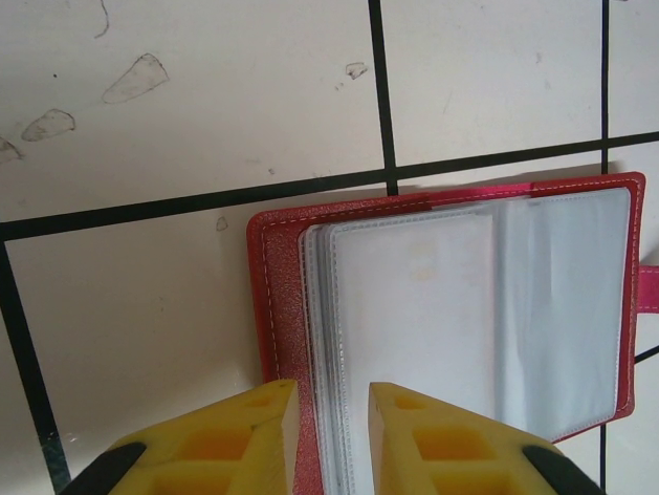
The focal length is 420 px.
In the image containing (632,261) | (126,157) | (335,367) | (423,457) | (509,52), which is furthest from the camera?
(632,261)

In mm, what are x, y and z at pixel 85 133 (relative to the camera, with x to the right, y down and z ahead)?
(-54, -25, 91)

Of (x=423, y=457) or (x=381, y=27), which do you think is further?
(x=381, y=27)

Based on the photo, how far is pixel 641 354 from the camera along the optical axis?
193 mm

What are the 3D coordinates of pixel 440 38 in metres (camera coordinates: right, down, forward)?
(0.034, -0.064, 0.126)

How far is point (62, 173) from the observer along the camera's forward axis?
90 mm

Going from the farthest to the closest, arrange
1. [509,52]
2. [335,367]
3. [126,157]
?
1. [509,52]
2. [335,367]
3. [126,157]

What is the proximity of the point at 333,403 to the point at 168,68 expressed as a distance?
96 millimetres

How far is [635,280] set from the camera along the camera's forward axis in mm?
170

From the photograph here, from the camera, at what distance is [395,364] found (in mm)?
122

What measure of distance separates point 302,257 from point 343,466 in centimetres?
6.5

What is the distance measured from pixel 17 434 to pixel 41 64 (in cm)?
8.2

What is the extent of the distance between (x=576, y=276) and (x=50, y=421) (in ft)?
0.56

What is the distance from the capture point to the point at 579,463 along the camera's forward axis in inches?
7.18

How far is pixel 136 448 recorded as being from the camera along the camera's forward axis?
0.204ft

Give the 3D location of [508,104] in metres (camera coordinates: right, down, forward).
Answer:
(0.061, -0.048, 0.140)

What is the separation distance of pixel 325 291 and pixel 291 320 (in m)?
0.01

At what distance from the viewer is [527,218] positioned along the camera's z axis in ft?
0.46

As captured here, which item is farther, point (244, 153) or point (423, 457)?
point (244, 153)

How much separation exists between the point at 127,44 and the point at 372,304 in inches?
3.45

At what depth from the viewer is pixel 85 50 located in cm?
8.9

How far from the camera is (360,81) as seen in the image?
0.384 ft

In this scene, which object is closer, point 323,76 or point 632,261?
point 323,76
